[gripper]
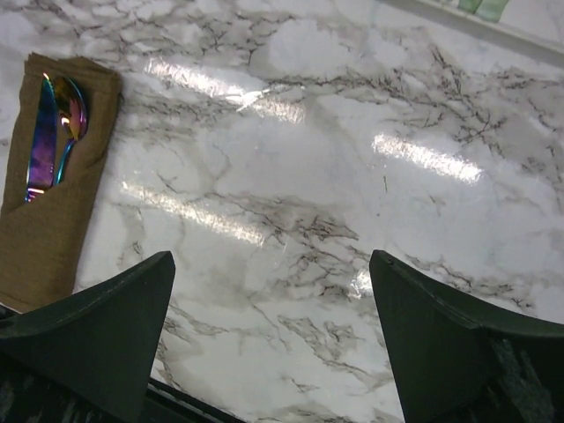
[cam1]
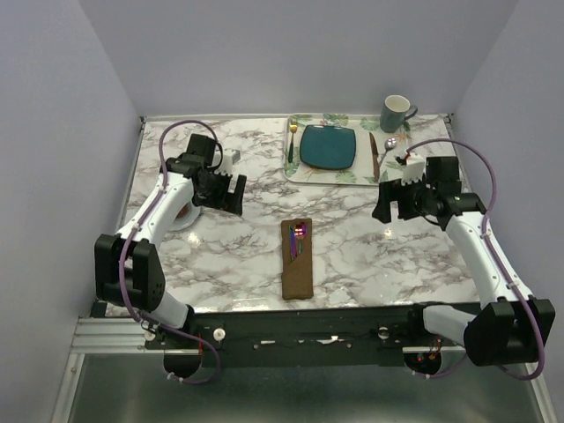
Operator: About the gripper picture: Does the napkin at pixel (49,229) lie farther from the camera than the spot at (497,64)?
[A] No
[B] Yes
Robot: B
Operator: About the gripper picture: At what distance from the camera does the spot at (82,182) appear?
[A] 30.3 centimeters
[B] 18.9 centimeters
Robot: A
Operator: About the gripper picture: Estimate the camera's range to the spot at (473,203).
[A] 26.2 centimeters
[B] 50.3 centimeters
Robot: A
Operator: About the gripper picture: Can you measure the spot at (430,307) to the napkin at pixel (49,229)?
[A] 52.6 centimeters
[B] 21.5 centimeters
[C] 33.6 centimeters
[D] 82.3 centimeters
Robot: C
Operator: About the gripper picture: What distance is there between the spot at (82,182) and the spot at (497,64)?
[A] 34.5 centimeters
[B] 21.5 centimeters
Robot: A
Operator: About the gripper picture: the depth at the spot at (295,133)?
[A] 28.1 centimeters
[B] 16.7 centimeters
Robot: A
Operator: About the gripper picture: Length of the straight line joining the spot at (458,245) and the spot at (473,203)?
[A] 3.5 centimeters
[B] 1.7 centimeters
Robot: A
